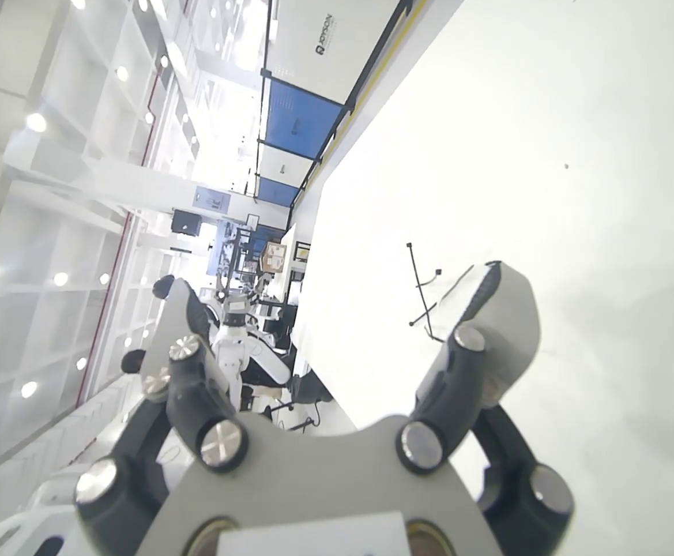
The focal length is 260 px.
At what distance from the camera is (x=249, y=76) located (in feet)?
14.88

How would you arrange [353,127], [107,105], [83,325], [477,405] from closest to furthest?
[477,405]
[353,127]
[107,105]
[83,325]

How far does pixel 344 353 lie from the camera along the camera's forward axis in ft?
1.65

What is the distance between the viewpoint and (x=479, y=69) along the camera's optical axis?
0.851ft

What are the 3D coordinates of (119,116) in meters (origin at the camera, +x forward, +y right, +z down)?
(3.787, -3.234, -2.418)

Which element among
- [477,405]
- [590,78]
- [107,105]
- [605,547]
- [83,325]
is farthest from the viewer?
[83,325]

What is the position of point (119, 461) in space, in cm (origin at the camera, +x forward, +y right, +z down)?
(6.9, -5.4, 4.5)

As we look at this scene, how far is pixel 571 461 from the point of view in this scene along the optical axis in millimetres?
146

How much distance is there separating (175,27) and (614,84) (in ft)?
18.91

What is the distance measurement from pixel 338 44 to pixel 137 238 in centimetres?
461.1

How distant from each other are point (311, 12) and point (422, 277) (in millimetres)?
2519

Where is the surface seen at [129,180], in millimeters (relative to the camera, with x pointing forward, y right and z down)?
(3839, -3082, -1470)

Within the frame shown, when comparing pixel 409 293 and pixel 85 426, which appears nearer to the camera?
pixel 409 293

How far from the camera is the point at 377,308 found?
412mm

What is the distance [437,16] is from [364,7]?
0.58m

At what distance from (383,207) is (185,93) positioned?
5790 mm

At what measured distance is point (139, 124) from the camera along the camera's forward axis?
420.7 cm

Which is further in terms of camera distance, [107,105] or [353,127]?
[107,105]

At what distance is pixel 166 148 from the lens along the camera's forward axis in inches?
179.90

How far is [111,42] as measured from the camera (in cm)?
320.0

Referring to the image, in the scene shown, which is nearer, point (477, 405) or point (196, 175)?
point (477, 405)

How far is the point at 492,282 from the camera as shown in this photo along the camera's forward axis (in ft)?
0.29

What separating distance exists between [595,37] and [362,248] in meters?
0.38
